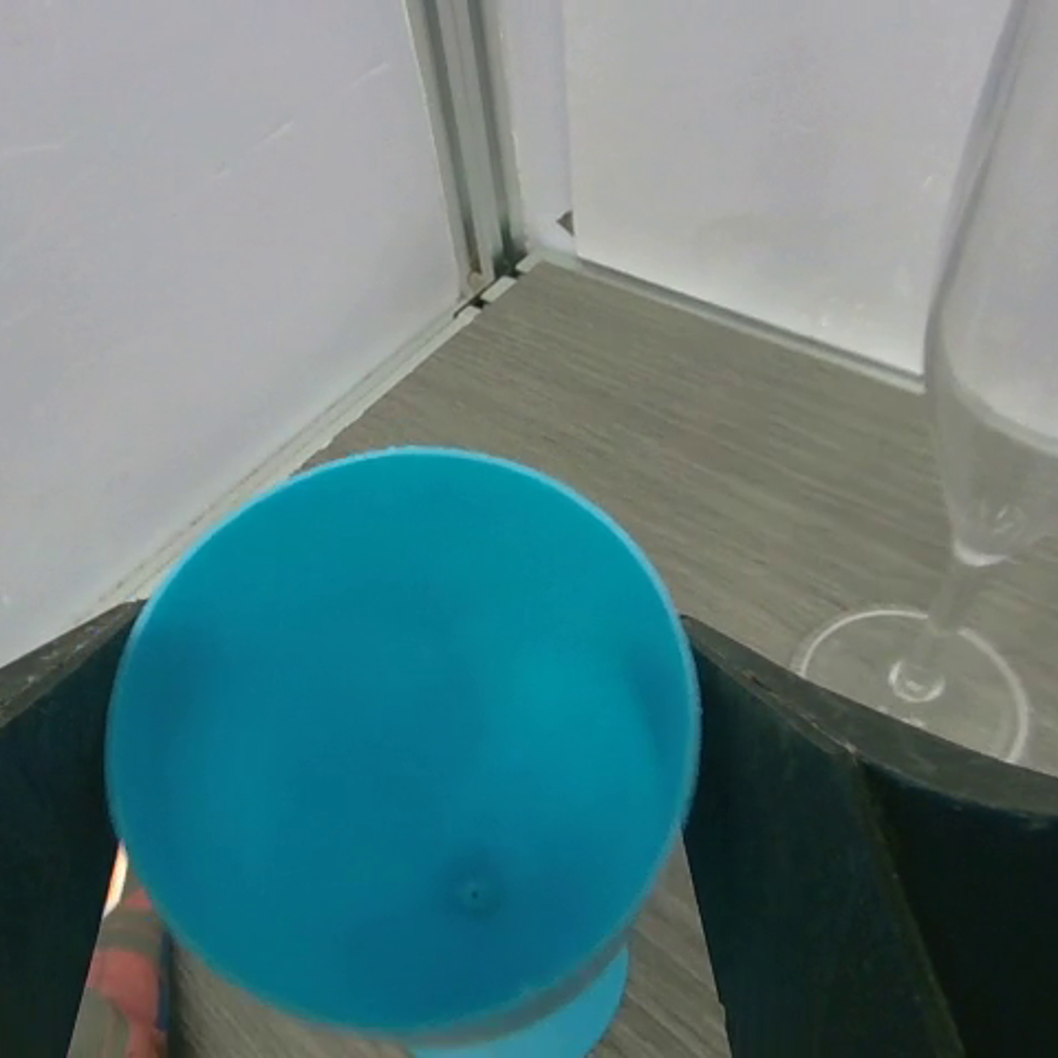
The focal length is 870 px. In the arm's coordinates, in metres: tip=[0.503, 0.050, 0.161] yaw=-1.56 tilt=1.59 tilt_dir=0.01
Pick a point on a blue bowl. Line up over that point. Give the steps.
Blue bowl: pixel (404, 721)
Where the gripper would land: (404, 631)
Error right in the image: about -0.001 m
Error up in the image: about -0.014 m
Image right, in the arm's axes = (cos(yaw), sin(yaw)) = (cos(-1.56), sin(-1.56)) = (0.011, -1.000)
Image up, in the arm's axes = (-sin(yaw), cos(yaw)) = (1.000, 0.011)
Move = error right * image right + error up * image up = -0.001 * (0.011, -1.000) + (-0.014) * (1.000, 0.011) = (-0.014, 0.001) m
Target = tip + move = (0.503, 0.050) + (-0.014, 0.001) = (0.489, 0.051) m
Distance to move = sqrt((-0.014)^2 + 0.001^2) = 0.014 m
Already lined up (within 0.02 m)? 0.014 < 0.02, so yes
